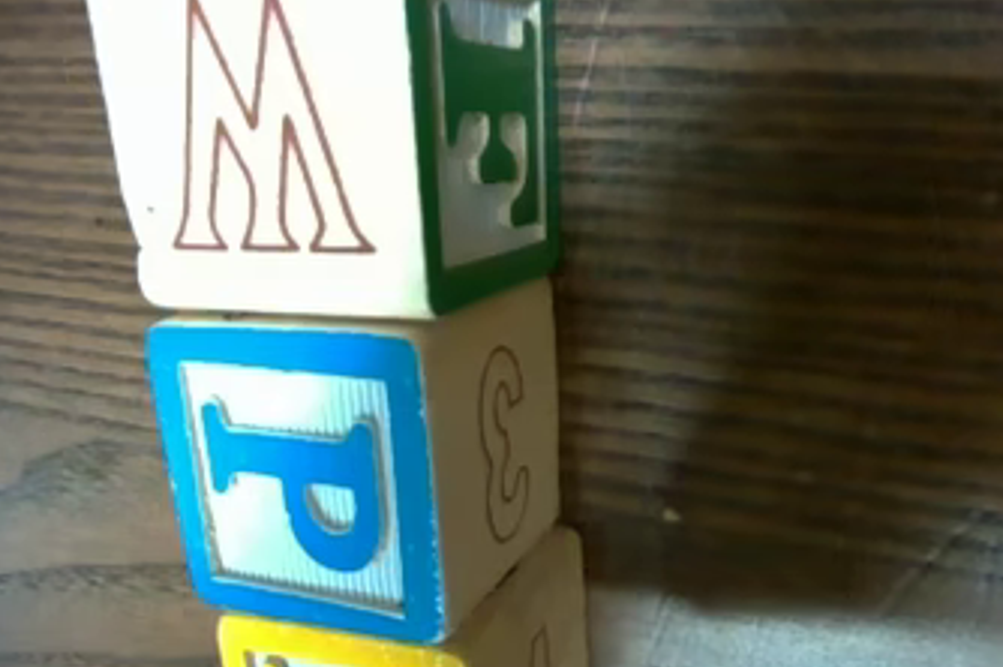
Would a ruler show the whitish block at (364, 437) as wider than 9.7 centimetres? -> no
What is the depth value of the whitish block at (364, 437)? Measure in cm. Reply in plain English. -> 8.6 centimetres, roughly.
